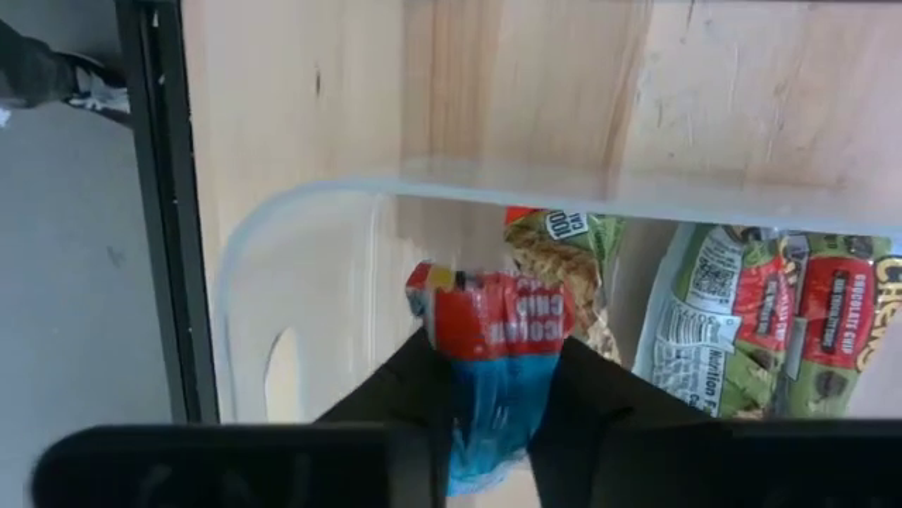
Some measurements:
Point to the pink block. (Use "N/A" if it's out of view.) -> N/A
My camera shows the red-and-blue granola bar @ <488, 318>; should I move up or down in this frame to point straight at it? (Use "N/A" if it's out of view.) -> Up.
